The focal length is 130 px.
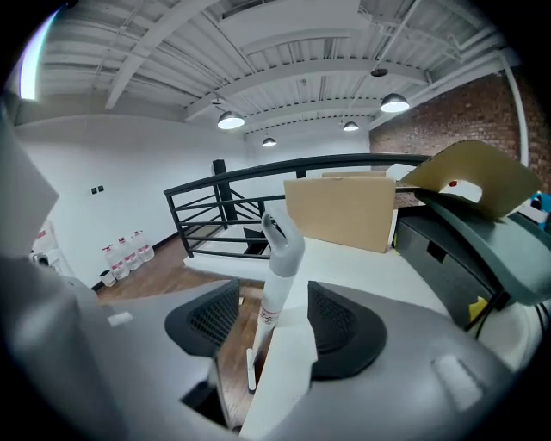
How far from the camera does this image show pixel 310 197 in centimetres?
26.5

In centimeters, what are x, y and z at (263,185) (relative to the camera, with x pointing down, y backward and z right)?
(-148.0, -576.4, -43.8)

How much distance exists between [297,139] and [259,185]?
104.03 inches

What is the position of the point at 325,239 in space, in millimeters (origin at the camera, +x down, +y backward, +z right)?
(48, -273, 118)

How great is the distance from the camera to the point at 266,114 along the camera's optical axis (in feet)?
11.73

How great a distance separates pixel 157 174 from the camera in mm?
2036

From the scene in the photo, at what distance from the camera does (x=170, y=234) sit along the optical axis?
236.8 centimetres

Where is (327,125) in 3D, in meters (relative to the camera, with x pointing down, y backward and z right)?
(-3.937, -4.566, 2.326)

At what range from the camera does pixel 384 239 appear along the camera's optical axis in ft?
0.62

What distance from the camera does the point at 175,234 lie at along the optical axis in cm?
246.9

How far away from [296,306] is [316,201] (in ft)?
0.64

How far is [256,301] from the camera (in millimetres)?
956

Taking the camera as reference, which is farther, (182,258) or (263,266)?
(182,258)

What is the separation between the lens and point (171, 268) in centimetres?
145.3

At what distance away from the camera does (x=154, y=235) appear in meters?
2.00

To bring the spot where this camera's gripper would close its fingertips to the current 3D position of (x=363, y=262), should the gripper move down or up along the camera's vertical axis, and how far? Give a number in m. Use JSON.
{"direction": "down", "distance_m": 0.023}

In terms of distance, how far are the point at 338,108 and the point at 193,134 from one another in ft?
14.08

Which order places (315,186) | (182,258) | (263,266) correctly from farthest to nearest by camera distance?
(182,258) → (263,266) → (315,186)

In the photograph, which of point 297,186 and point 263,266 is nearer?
point 297,186

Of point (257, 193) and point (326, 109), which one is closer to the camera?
point (326, 109)

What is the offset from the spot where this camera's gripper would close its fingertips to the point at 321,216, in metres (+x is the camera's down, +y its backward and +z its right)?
(-0.056, -0.156, 0.110)

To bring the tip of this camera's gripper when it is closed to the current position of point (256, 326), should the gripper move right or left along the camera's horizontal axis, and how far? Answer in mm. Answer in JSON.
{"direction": "left", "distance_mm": 107}

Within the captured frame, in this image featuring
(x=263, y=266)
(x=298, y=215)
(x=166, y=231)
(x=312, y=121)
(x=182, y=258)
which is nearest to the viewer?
(x=298, y=215)

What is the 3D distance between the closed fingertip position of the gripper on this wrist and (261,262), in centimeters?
123.1

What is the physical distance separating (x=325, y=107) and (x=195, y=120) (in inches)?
149.33

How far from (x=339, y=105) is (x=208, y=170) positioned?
4403 mm

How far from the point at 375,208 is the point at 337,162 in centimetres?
65.9
